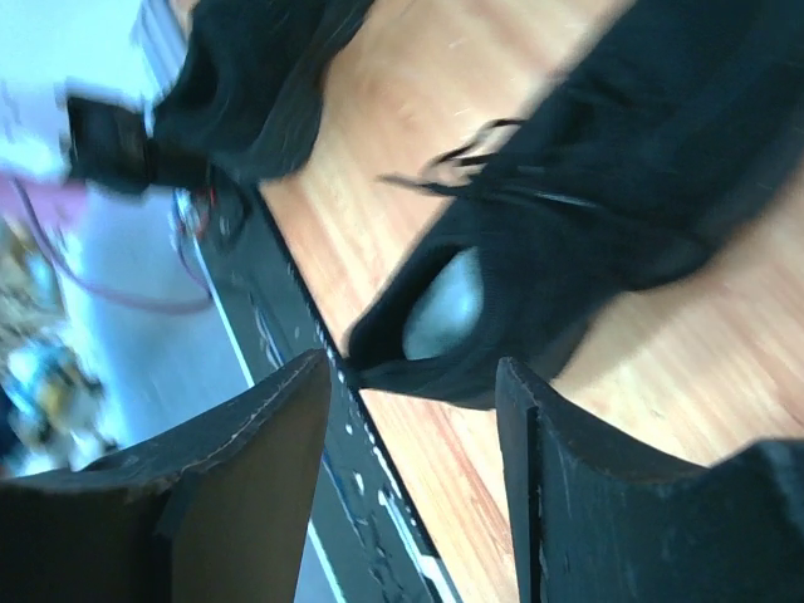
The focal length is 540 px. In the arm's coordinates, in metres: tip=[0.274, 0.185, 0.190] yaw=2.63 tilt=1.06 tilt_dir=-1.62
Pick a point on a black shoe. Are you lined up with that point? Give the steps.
Black shoe: at (653, 153)
Spot straight below the gripper: (635, 334)
Gap right in the image ≈ 0.034 m
Gap up in the image ≈ 0.075 m
Image right, in the arm's axes = (cos(yaw), sin(yaw)) = (cos(2.63), sin(2.63)) = (-0.872, 0.490)
Image up, in the arm's axes = (-sin(yaw), cos(yaw)) = (-0.490, -0.872)
Move = gap right * image right + gap up * image up = 0.034 * (-0.872, 0.490) + 0.075 * (-0.490, -0.872) = (-0.066, -0.049) m
Goal = tip + move = (0.274, 0.185) + (-0.066, -0.049) = (0.208, 0.136) m
Distance to move = sqrt((-0.066)^2 + (-0.049)^2) = 0.082 m
Lined up (within 0.02 m)? 0.082 >= 0.02, so no
